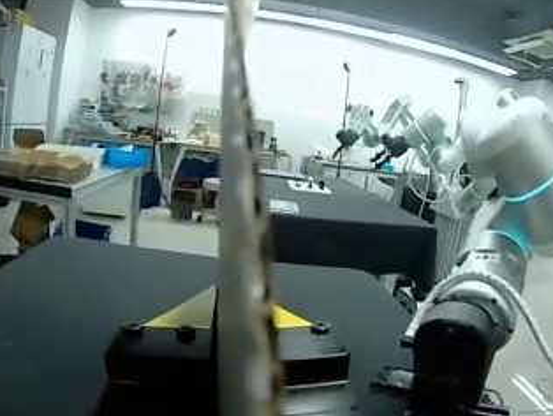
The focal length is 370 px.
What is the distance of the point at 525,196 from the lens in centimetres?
38.3

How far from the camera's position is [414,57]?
490.2cm

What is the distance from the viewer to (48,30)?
3.495 metres

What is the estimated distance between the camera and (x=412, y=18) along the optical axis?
4.224 m

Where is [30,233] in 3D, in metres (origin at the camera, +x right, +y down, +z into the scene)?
(-1.315, 0.178, 1.689)

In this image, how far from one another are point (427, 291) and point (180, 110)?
3.981 metres

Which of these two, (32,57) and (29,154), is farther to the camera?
(32,57)

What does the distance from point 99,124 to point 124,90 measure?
0.626 meters

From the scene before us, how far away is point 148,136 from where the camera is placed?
4.257 metres

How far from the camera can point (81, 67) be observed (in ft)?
13.635

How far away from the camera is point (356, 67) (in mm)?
4797

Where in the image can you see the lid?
(250, 256)

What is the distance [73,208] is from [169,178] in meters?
3.085

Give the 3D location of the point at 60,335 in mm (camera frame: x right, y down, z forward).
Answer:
(-260, 169, 386)

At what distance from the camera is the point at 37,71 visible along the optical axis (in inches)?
127.61

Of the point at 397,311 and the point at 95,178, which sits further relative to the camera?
the point at 95,178

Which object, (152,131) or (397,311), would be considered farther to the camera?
(152,131)

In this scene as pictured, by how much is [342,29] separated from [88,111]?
3.538 metres
